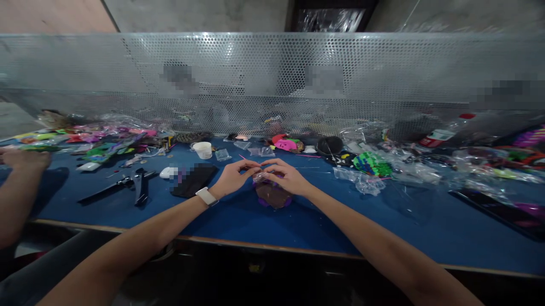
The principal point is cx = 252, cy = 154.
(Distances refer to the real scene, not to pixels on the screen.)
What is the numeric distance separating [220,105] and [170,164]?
2.758 ft

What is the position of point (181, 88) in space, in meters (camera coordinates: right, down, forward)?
(-0.575, -0.707, 1.076)

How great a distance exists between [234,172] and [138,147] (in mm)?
562

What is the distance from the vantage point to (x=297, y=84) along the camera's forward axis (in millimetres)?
1192

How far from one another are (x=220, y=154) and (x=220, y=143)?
128 millimetres

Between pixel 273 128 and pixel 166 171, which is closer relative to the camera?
pixel 166 171

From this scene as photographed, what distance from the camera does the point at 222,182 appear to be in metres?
0.335

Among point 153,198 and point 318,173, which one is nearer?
point 153,198

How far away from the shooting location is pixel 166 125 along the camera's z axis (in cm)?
74.3

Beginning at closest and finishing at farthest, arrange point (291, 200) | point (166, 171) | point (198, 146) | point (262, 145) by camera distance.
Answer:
1. point (291, 200)
2. point (166, 171)
3. point (198, 146)
4. point (262, 145)

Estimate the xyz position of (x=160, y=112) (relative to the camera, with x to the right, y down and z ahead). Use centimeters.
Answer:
(-67.7, -41.0, 98.0)

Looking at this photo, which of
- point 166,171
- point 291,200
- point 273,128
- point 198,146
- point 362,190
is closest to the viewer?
point 291,200

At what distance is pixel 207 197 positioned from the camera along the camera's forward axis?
310mm

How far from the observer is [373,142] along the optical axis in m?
0.665

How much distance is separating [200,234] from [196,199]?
0.105 meters

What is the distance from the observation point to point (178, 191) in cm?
39.9

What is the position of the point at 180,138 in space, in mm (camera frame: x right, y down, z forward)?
(-353, -105, 658)

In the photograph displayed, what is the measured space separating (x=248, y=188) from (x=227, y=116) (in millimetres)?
774

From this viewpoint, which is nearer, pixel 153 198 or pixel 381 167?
pixel 153 198

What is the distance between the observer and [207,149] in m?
0.531

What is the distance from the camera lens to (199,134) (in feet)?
2.285

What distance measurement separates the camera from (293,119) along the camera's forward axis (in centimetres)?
91.4

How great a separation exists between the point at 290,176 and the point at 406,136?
812 millimetres
